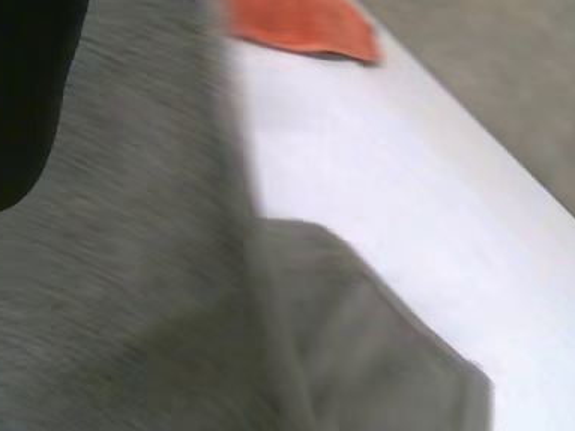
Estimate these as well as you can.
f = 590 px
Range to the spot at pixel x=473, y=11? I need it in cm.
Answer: 72.6 cm
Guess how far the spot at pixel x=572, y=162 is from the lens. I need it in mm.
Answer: 654 mm
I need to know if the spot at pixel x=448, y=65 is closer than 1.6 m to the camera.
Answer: yes
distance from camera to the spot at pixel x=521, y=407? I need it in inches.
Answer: 13.8 in
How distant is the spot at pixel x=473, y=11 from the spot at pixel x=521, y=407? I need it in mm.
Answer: 541 mm
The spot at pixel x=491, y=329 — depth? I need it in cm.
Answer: 39.3 cm
